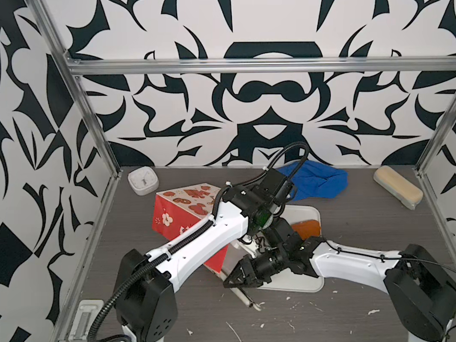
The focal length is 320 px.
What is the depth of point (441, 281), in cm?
51.4
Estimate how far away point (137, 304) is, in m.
0.489
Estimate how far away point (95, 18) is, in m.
0.863
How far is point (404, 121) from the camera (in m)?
1.128
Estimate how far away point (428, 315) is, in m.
0.485
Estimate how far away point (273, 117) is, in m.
1.105
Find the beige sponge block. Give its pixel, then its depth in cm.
(410, 196), 111.4 cm
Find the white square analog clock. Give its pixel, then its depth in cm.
(144, 181), 114.3 cm
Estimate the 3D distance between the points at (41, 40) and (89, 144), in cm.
33.9
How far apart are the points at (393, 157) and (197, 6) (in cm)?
84.9
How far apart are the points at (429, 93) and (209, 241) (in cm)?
91.1
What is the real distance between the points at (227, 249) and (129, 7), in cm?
67.6
